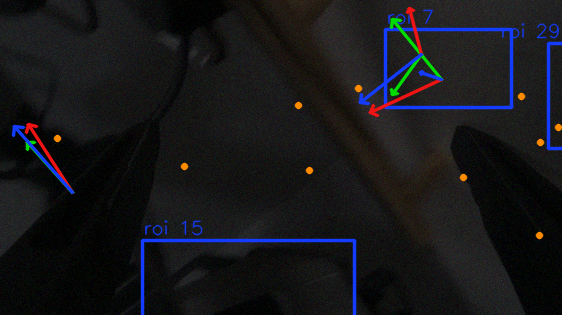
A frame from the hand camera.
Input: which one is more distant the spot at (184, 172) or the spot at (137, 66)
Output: The spot at (184, 172).
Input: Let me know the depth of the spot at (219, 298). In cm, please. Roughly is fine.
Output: 75 cm.
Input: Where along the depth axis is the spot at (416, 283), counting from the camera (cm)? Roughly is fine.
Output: 72 cm.
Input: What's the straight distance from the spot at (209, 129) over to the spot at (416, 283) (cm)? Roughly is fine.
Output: 48 cm.
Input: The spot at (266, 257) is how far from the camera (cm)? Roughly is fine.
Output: 79 cm.
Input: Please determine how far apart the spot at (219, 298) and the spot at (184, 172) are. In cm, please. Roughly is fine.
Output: 26 cm.
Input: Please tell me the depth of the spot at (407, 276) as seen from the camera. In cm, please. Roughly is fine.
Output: 73 cm.
